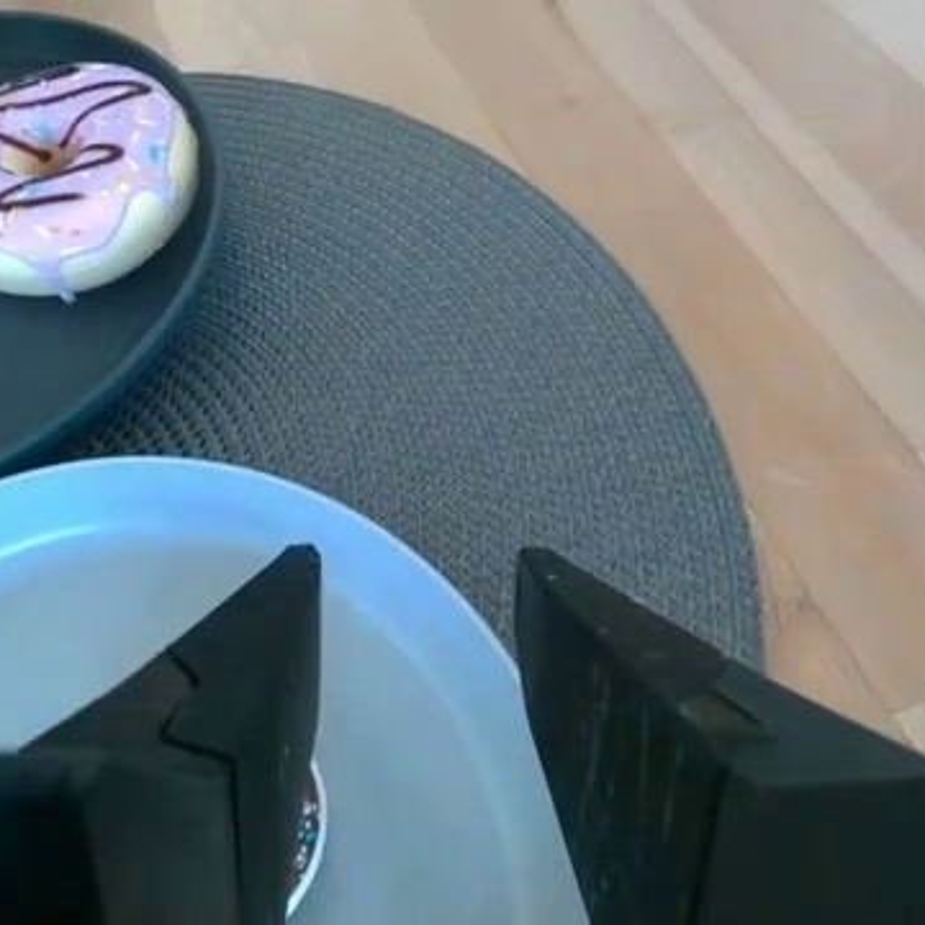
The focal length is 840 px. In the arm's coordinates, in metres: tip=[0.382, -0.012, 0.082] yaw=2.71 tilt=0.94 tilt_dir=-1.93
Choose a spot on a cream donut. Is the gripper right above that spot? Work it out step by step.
Cream donut: at (57, 178)
Spot straight below the gripper: (432, 759)
Gap right in the image ≈ -0.095 m
Gap up in the image ≈ 0.149 m
Image right, in the arm's axes = (cos(yaw), sin(yaw)) = (cos(2.71), sin(2.71)) = (-0.908, 0.418)
Image up, in the arm's axes = (-sin(yaw), cos(yaw)) = (-0.418, -0.908)
Move = gap right × image right + gap up × image up = -0.095 × (-0.908, 0.418) + 0.149 × (-0.418, -0.908) = (0.024, -0.175) m
Goal = tip + move = (0.382, -0.012) + (0.024, -0.175) = (0.406, -0.187) m
Distance to move = √(0.024² + (-0.175)²) = 0.177 m
Lined up (within 0.02 m)? 0.177 ≥ 0.02, so no
